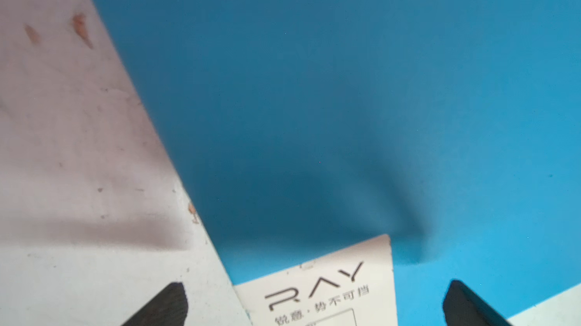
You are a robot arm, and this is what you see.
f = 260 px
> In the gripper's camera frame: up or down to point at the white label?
Camera frame says down.
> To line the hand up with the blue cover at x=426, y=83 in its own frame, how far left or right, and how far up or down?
Go 33 millimeters to the right and 71 millimeters up.
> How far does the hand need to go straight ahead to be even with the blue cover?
Something like 12 millimeters.
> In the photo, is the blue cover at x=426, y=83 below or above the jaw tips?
The blue cover at x=426, y=83 appears above the jaw tips in the photo.
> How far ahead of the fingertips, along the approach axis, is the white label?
About 5 millimeters.
